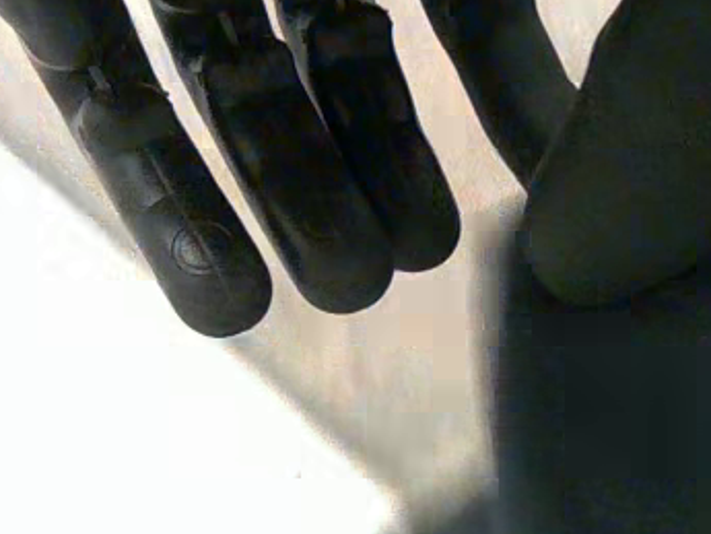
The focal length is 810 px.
Question: How far does the camera sit from the surface at 108,382?
Answer: Approximately 49.6cm.

Question: How far away from the viewer does the surface at 330,456 sit?
Answer: Approximately 55.7cm.

Question: am i right that the surface at 413,370 is further from camera than the surface at 54,363
Answer: Yep.

Question: Estimate the distance between the camera and the surface at 439,442.
Answer: Approximately 56.1cm.

Question: Would the surface at 279,374 be more than 30cm from the camera in this shot?
Answer: Yep.

Question: depth of the surface at 425,421
Answer: Approximately 56.1cm.

Question: need distance the surface at 330,456 to the surface at 413,370
Answer: Approximately 8.3cm.

